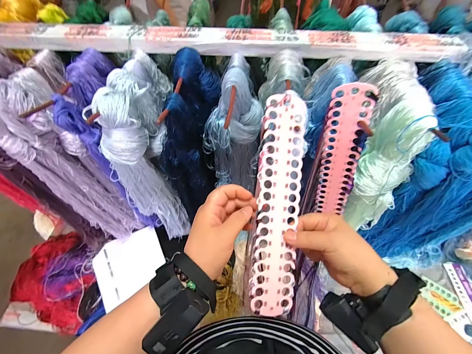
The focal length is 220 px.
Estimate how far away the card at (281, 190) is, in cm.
30.5
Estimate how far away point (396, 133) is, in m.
0.445
